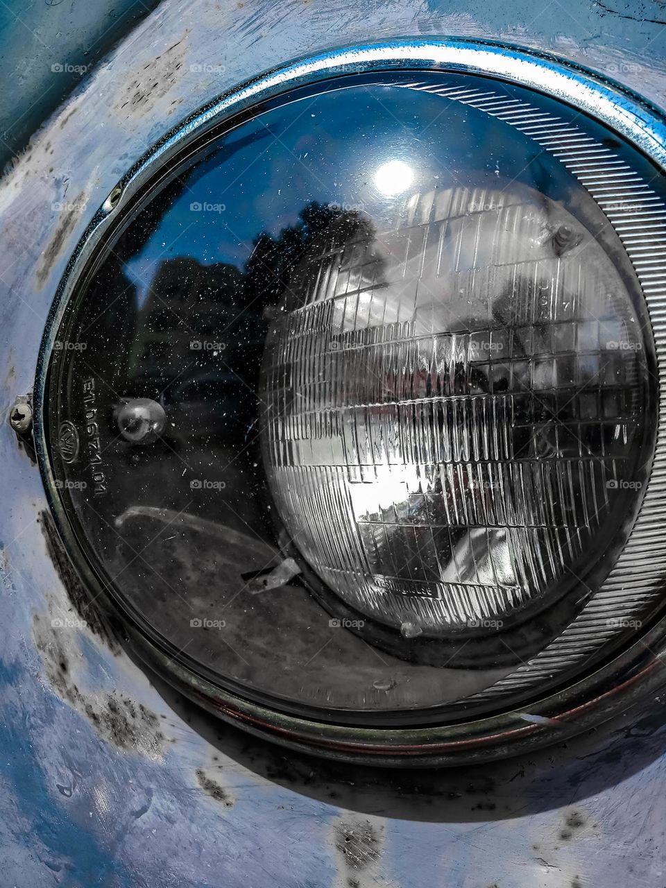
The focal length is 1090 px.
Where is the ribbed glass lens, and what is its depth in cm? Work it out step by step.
Location: (450, 405)
Edge pixels: (404, 633), (497, 189)
Size in the image = sqrt((497 - 404)**2 + (633 - 189)**2) = 454 px
Physical size ~ 14.2 cm
Depth = focal length * physical size / size in the image = 1090 * 14.2 / 454 = 34.1 cm
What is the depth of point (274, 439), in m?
0.374
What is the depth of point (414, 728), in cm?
36.5
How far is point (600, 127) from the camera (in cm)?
35.2
